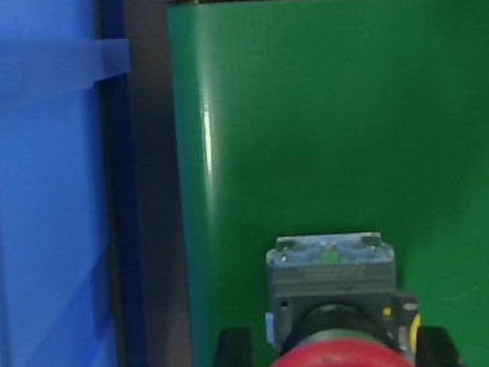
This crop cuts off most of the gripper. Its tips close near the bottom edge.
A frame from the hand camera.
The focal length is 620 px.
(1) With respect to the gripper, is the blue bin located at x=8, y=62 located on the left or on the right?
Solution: left
